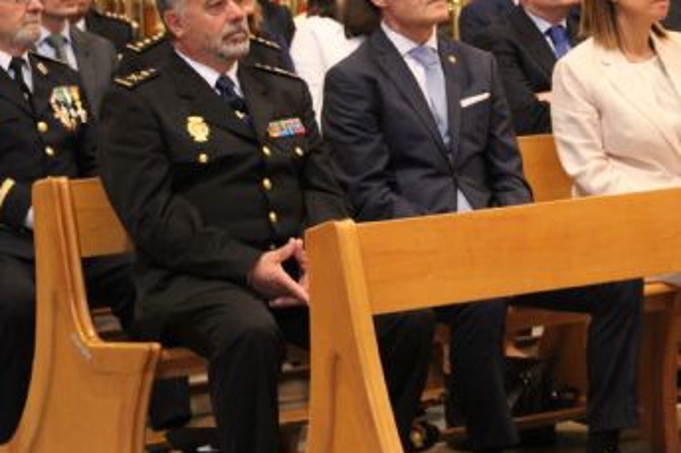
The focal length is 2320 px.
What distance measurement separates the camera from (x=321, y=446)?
452 centimetres

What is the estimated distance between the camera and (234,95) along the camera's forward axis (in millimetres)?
5616

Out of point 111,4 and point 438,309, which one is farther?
point 111,4

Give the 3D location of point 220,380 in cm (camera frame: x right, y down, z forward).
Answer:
(-26, 34, 510)

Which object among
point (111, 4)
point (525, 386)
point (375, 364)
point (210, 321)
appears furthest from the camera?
point (111, 4)

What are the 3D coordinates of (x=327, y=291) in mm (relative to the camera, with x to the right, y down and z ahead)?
(-24, 125, 4436)

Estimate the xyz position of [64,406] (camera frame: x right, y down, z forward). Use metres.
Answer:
(-0.65, 0.43, 5.53)

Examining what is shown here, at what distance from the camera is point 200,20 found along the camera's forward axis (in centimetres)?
556

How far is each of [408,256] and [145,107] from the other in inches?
48.2

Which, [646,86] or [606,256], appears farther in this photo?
[646,86]

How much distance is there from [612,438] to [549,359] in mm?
914

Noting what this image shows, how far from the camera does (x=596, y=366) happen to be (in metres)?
5.43

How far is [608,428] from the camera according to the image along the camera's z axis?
5.38m

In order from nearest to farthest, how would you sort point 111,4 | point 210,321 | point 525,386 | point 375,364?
point 375,364, point 210,321, point 525,386, point 111,4

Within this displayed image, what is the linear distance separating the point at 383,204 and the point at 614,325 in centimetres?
69

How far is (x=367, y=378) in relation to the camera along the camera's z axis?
4.36 metres

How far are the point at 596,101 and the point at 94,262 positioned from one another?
138cm

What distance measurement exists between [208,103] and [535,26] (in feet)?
4.90

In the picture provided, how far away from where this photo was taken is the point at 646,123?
19.5 ft

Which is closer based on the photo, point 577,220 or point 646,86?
point 577,220

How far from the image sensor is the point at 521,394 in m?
6.22

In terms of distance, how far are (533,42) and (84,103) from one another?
4.30ft

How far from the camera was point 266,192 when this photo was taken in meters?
5.53
